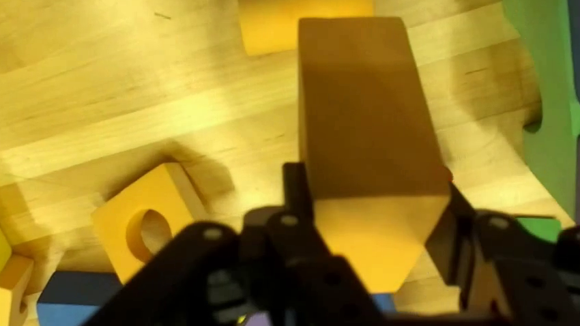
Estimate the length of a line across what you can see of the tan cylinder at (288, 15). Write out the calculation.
Physical size ≈ 7.5 cm
Opposite edges: (238, 25), (372, 0)
Size in the image = √((372 − 238)² + (25 − 0)²) = 136 px
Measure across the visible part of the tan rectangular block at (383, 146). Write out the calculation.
Physical size ≈ 3.9 cm
Opposite edges: (303, 167), (435, 134)
Size in the image = √((435 − 303)² + (167 − 134)²) = 136 px
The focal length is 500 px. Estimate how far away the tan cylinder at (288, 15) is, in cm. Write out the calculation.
Depth = focal length × physical size ÷ size in the image = 500 × 7.5 ÷ 136 = 27.6 cm
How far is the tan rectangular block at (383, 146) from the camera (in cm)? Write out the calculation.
Depth = focal length × physical size ÷ size in the image = 500 × 3.9 ÷ 136 = 14.3 cm
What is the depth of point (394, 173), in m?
0.14
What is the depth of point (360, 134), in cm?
14.3
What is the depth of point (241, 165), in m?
0.37
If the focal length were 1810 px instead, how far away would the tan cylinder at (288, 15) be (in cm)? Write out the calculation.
Depth = focal length × physical size ÷ size in the image = 1810 × 7.5 ÷ 136 = 99.8 cm
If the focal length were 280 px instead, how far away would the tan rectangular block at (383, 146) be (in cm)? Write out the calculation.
Depth = focal length × physical size ÷ size in the image = 280 × 3.9 ÷ 136 = 8.0 cm
